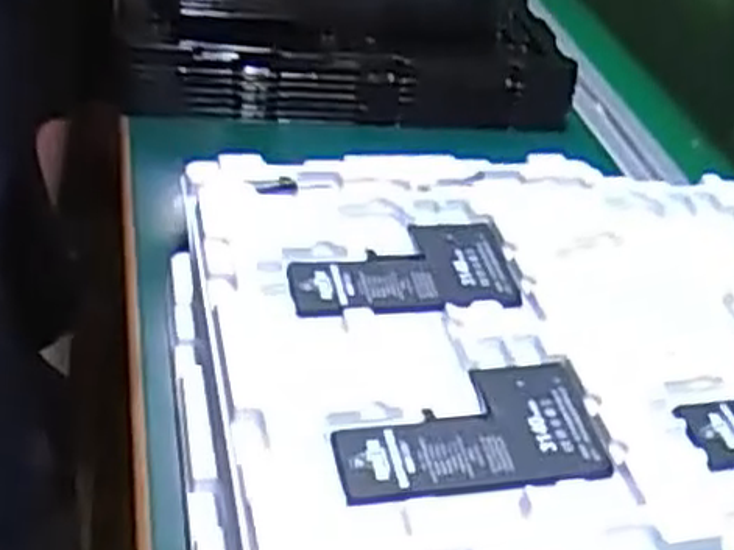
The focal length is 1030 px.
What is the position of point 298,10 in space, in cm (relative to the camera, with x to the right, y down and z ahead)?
(-4.1, -16.5, 65.6)

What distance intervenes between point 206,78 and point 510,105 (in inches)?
7.57

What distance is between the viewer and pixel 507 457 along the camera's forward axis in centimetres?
35.7

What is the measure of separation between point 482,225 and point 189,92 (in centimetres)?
23.0

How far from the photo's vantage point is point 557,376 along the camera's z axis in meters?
0.394

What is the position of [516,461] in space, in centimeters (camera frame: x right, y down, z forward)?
(5.2, 6.5, 35.6)

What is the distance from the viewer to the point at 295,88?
2.073 feet

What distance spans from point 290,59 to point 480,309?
0.851 ft

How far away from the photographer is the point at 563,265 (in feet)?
1.482

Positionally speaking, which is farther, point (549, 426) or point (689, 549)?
point (549, 426)

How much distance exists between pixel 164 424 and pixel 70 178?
2.305 feet

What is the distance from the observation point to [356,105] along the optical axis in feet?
2.113

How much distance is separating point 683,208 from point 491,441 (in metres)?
0.207

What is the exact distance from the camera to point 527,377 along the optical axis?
392 mm

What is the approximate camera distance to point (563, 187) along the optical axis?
0.510 metres

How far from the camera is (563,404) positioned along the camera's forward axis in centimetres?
38.0

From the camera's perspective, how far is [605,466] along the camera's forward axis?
1.171 feet

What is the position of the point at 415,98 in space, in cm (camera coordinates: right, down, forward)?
(3.1, -11.1, 65.5)

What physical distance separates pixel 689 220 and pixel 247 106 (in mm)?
277
